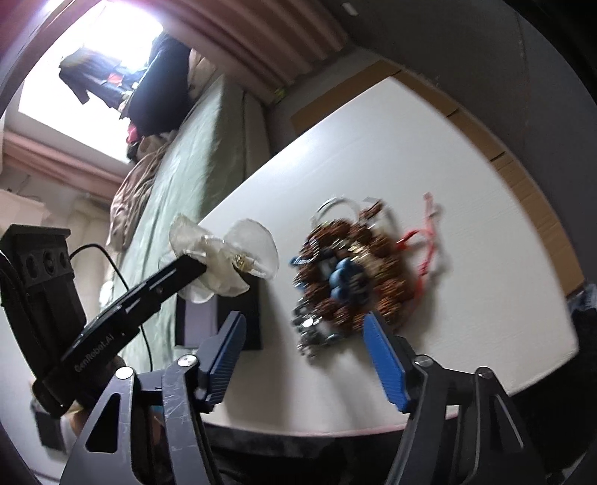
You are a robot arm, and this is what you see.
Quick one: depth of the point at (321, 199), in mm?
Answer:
250 mm
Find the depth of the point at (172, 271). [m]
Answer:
0.146 m
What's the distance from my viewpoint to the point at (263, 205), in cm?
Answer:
31.5 cm
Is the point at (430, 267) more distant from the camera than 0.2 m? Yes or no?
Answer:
no
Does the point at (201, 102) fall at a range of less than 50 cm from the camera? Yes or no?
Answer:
no
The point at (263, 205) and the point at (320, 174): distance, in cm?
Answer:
9.6 cm
